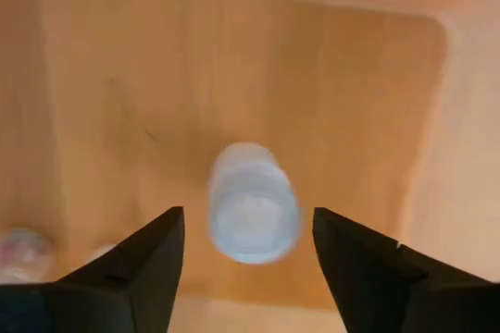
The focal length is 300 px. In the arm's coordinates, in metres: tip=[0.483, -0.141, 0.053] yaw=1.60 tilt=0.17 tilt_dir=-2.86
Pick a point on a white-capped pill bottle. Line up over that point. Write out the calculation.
White-capped pill bottle: at (253, 203)
Where the gripper would land: (252, 218)
Gap right in the picture ≈ -0.001 m
Gap up in the picture ≈ 0.007 m
Picture right, in the arm's axes = (cos(yaw), sin(yaw)) = (cos(1.60), sin(1.60)) = (-0.029, 1.000)
Picture up, in the arm's axes = (-sin(yaw), cos(yaw)) = (-1.000, -0.029)
Move = gap right · picture right + gap up · picture up = -0.001 · (-0.029, 1.000) + 0.007 · (-1.000, -0.029) = (-0.007, -0.001) m
Goal = tip + move = (0.483, -0.141) + (-0.007, -0.001) = (0.476, -0.142) m
Distance to move = √((-0.007)² + (-0.001)²) = 0.007 m
Lined up to begin with (within 0.02 m)? 0.007 < 0.02, so yes
